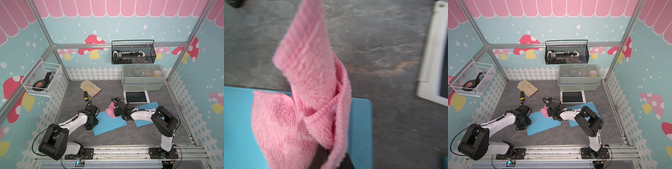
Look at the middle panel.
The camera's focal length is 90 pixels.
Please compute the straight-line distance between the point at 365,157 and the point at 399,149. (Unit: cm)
about 4.3 centimetres
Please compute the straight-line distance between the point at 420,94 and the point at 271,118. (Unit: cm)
about 19.8 centimetres
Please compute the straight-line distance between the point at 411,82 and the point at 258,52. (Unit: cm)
about 26.2 centimetres
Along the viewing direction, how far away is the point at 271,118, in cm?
about 11.2 centimetres
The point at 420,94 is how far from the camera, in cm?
about 13.5 centimetres
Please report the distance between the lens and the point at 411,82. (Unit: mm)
about 142 millimetres
